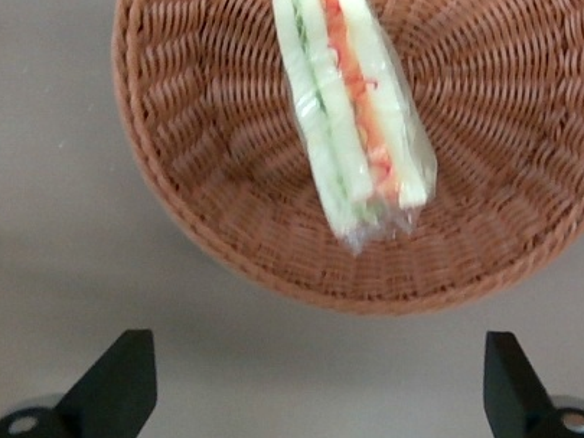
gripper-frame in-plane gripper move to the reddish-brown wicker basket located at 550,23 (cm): right: 12.1, then up: 10.4
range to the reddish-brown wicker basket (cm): 32.7
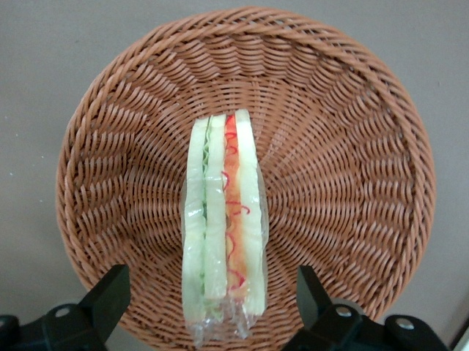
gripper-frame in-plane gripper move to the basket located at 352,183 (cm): right: 11.8, then up: 3.3
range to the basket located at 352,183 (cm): 25.6
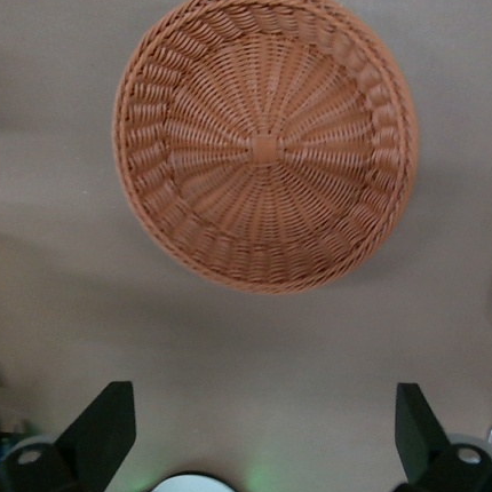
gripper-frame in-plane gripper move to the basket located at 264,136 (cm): left: 2.4, then up: 11.5
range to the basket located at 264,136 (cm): 46.0
